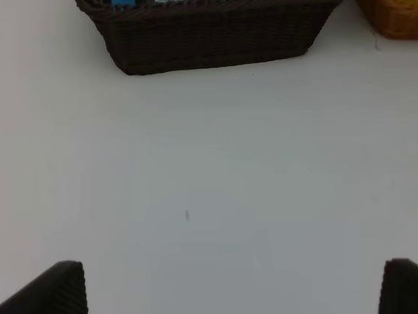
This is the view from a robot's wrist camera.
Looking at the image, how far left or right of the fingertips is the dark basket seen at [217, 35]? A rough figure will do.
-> Left by 5 mm
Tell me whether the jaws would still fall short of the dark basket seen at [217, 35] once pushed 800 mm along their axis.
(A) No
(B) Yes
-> A
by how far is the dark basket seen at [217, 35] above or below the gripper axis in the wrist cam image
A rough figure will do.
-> Up by 11 mm
